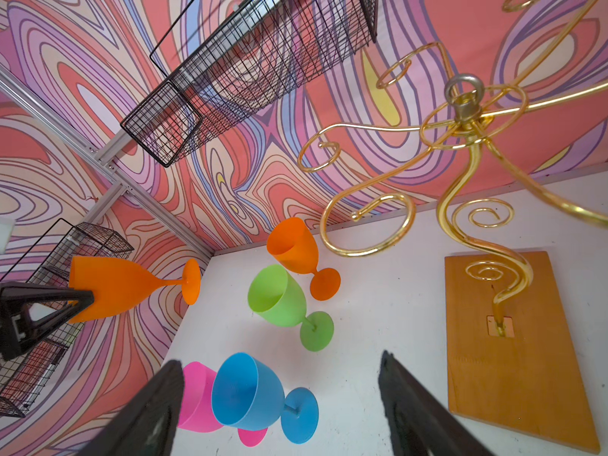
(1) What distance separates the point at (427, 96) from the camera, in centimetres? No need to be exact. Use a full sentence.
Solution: The range from the camera to the point at (427, 96) is 45 cm.
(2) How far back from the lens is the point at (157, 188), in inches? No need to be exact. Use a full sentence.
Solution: From the lens, the point at (157, 188) is about 30 in away.
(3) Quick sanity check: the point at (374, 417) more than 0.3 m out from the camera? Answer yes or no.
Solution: Yes.
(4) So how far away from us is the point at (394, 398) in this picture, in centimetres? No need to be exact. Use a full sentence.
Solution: The depth of the point at (394, 398) is 9 cm.
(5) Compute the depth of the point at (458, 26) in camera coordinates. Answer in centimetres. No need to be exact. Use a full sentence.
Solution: Measured from the camera, the point at (458, 26) is 38 cm away.
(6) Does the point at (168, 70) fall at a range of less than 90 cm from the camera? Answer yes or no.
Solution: Yes.
